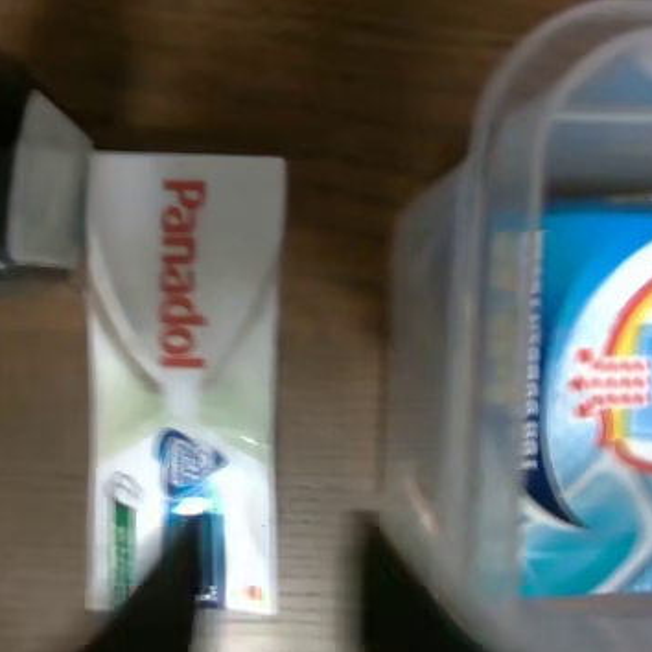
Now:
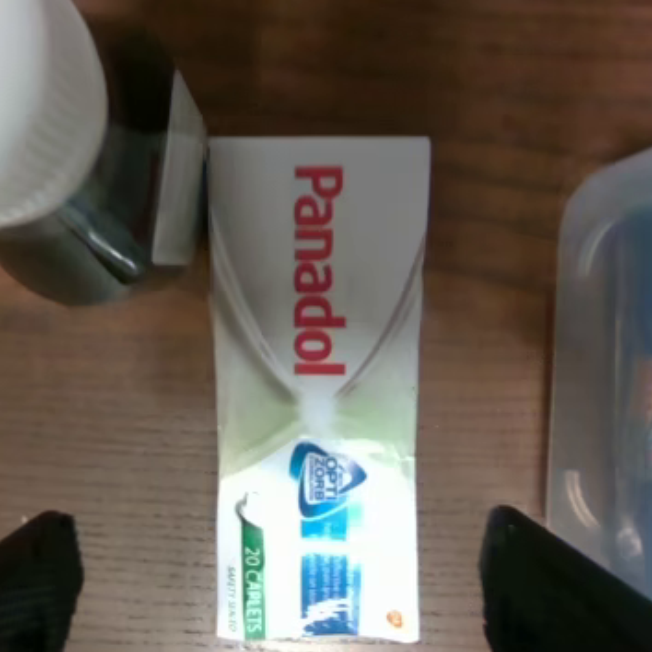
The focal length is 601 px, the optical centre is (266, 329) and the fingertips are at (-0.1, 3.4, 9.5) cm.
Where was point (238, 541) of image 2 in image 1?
[110, 521]
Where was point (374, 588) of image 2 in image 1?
[236, 565]
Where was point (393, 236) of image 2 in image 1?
[249, 244]
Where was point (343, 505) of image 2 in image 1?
[206, 487]
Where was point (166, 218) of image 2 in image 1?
[24, 221]
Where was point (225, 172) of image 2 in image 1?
[101, 183]
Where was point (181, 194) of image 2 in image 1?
[48, 201]
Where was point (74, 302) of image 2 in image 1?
out of view
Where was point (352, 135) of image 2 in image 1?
[216, 153]
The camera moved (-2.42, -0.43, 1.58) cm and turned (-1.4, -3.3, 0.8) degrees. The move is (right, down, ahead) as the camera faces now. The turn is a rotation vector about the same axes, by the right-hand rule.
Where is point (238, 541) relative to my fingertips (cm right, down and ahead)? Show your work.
Match in image 1: (110, 521)
Lens distortion: small
With the camera's turn undone = (110, 521) rotated by (1.4, 3.3, -0.8) degrees = (150, 504)
Shift in x = 150 - 238 = -88 px
Pixels from centre = 150 - 266 = -116 px
Depth = (focal length * move right - pixels from centre * move ahead) / shift = (601 * (-2.42) - (-116) * 1.58) / (-88) = (-1454.42 - (-183.28)) / (-88) = -1271.14 / (-88) = 14.4 cm
Right of the camera = (x - centre x) * depth / focal length = (238 - 266) * 14.4 / 601 = -0.7 cm
Down from the camera = (y - centre y) * depth / focal length = (541 - 329) * 14.4 / 601 = 5.1 cm
Offset = (right, down, depth) - fingertips = (-0.7, 5.1, 14.4) - (-0.1, 3.4, 9.5) = (-0.6, 1.7, 4.9) cm
Between the fingers? no
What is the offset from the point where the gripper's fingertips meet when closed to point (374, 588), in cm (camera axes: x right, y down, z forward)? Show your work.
Match in image 1: (236, 565)
Lens distortion: small
With the camera's turn undone = (236, 565) rotated by (1.4, 3.3, -0.8) degrees = (274, 548)
Shift in x = 274 - 374 = -100 px
Pixels from centre = 274 - 266 = 8 px
Depth = (focal length * move right - pixels from centre * move ahead) / shift = (601 * (-2.42) - 8 * 1.58) / (-100) = (-1454.42 - 12.64) / (-100) = -1467.06 / (-100) = 14.7 cm
Right of the camera = (x - centre x) * depth / focal length = (374 - 266) * 14.7 / 601 = 2.6 cm
Down from the camera = (y - centre y) * depth / focal length = (588 - 329) * 14.7 / 601 = 6.3 cm
Offset = (right, down, depth) - fingertips = (2.6, 6.3, 14.7) - (-0.1, 3.4, 9.5) = (2.7, 2.9, 5.2) cm
Between the fingers? no
